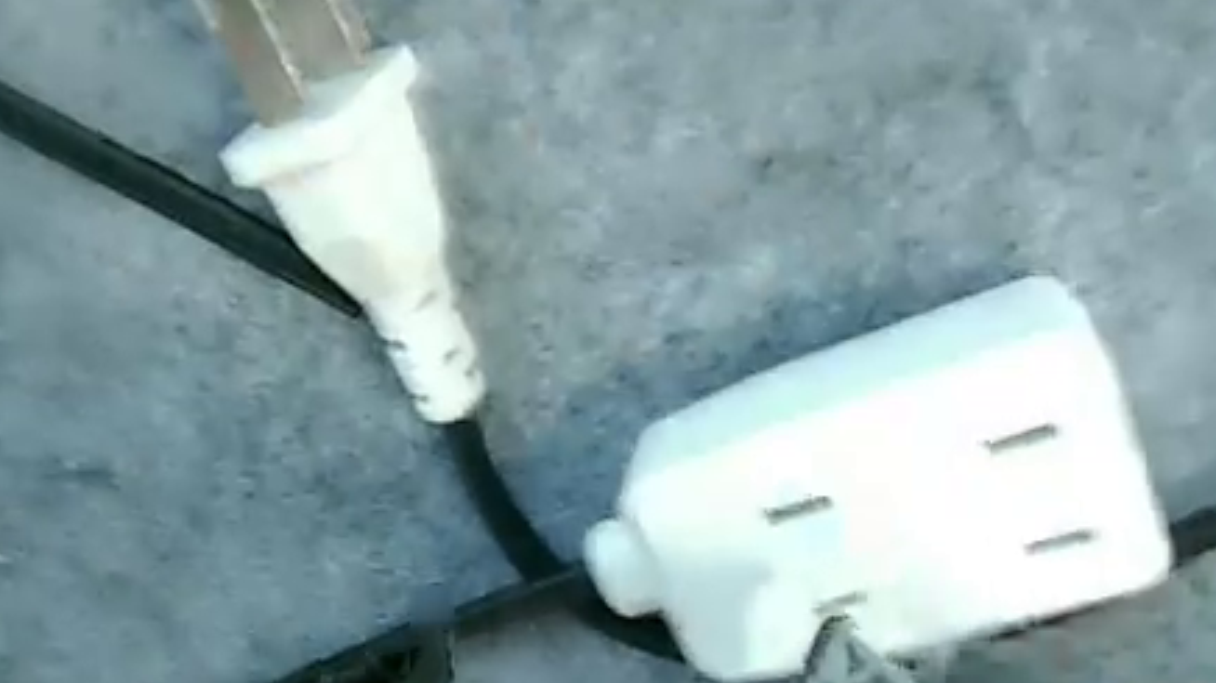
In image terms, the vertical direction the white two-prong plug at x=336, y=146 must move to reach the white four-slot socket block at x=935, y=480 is down.
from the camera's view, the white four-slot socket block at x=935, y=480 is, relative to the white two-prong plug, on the right.
